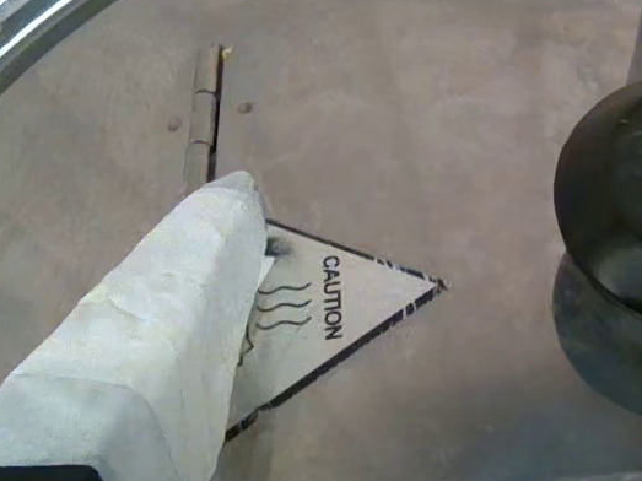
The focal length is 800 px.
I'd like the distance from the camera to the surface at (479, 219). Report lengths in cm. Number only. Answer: 14.7
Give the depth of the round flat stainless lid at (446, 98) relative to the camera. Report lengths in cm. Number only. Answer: 15.8
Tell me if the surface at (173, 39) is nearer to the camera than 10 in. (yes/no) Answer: yes
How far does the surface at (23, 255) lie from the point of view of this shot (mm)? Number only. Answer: 165
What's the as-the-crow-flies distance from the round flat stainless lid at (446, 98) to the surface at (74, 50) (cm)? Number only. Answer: 8.1
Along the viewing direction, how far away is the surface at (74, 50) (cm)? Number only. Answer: 18.4
